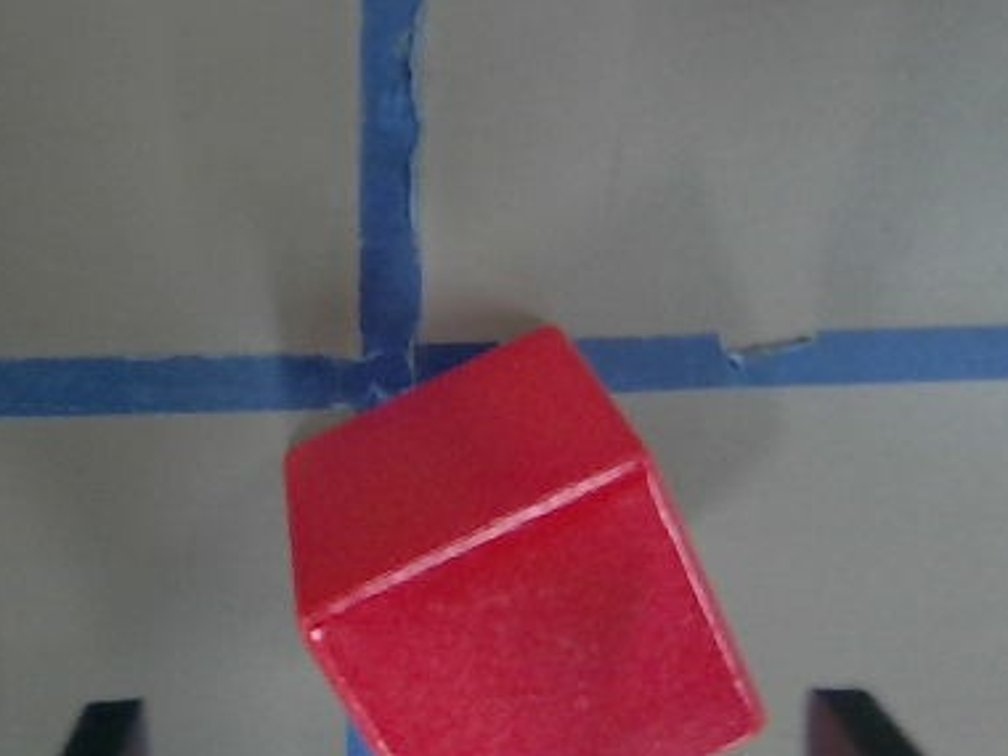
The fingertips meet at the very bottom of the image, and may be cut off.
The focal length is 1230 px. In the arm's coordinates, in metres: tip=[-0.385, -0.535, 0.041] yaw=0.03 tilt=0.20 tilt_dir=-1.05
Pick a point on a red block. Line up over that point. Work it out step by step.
Red block: at (515, 630)
Going straight down, the gripper lands at: (466, 728)
Error right in the picture ~ 0.006 m
Error up in the picture ~ 0.015 m
Picture right, in the arm's axes = (cos(yaw), sin(yaw)) = (cos(0.03), sin(0.03)) = (1.000, 0.030)
Picture up, in the arm's axes = (-sin(yaw), cos(yaw)) = (-0.030, 1.000)
Move = error right * picture right + error up * picture up = 0.006 * (1.000, 0.030) + 0.015 * (-0.030, 1.000) = (0.006, 0.015) m
Goal = tip + move = (-0.385, -0.535) + (0.006, 0.015) = (-0.379, -0.520) m
Distance to move = sqrt(0.006**2 + 0.015**2) = 0.016 m
Lined up before the move (within 0.02 m)? 0.016 < 0.02, so yes
